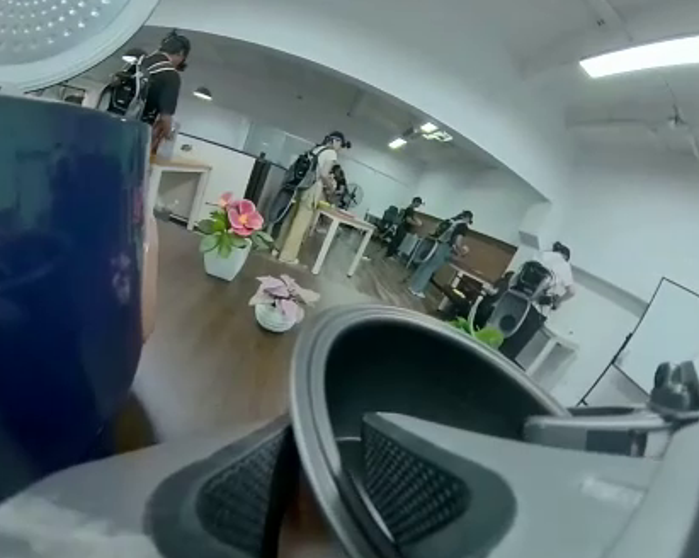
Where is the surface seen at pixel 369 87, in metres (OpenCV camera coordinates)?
(0.248, -1.988, 2.343)

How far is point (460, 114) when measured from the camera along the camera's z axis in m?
2.45

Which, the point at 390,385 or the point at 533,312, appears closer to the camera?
the point at 390,385

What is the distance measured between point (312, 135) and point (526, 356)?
517.1 cm

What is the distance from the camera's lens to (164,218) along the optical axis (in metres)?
1.89

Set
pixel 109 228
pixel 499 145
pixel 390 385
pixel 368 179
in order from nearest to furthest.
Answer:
1. pixel 109 228
2. pixel 390 385
3. pixel 499 145
4. pixel 368 179

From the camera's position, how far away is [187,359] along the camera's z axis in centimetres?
23.2

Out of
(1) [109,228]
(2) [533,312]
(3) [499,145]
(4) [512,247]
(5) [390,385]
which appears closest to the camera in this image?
(1) [109,228]

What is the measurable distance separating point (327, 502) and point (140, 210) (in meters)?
0.14

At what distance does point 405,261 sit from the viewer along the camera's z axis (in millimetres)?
5598

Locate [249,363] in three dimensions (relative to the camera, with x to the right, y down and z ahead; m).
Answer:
(-0.115, 0.098, 0.273)

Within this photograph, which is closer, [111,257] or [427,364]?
[111,257]

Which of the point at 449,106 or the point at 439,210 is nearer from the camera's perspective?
the point at 449,106

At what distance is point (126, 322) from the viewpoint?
9.7 centimetres

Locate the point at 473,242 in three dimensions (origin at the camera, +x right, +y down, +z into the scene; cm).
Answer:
(221.7, -65.8, 440.3)

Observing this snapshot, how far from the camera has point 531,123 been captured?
251.4 centimetres

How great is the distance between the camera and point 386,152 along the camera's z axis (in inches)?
197.13

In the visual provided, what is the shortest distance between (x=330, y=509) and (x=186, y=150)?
2876 mm

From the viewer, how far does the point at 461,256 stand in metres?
4.41

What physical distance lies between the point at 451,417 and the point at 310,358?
0.13 m

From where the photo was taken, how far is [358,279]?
3402 millimetres

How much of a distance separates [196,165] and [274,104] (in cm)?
348.3

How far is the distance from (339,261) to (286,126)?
3.09m
